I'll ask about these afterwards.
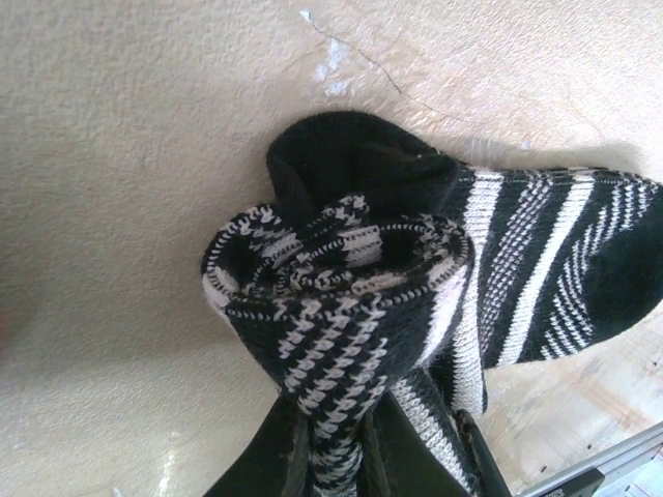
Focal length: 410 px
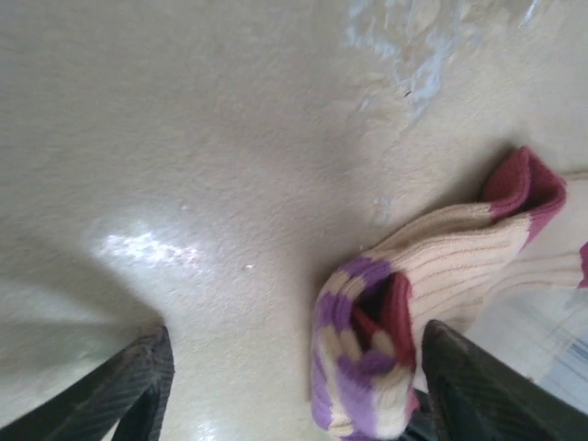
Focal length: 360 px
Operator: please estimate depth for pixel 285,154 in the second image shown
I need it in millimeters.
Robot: Roughly 89 mm from the viewpoint.
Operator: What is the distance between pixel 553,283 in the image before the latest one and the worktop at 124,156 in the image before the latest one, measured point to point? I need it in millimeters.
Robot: About 143 mm.
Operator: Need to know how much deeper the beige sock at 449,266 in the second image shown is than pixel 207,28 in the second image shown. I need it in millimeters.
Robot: 70 mm behind.
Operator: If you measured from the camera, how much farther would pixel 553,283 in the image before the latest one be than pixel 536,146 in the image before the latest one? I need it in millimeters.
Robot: The gap is 21 mm.
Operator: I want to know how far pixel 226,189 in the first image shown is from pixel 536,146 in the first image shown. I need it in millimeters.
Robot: Roughly 97 mm in a straight line.
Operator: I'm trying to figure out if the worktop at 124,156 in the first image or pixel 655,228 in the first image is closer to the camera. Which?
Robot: Closer: the worktop at 124,156 in the first image
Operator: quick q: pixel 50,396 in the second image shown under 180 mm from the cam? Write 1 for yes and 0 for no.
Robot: 1
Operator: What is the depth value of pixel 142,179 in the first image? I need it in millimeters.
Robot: Somewhere near 75 mm.
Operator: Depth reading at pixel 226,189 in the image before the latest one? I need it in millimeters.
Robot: It's roughly 84 mm from the lens.
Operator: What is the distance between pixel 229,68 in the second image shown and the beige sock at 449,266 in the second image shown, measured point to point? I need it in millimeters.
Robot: I get 109 mm.
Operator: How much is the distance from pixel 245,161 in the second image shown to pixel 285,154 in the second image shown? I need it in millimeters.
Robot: That's roughly 11 mm.
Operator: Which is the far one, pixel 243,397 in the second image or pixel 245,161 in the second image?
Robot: My answer is pixel 243,397 in the second image.
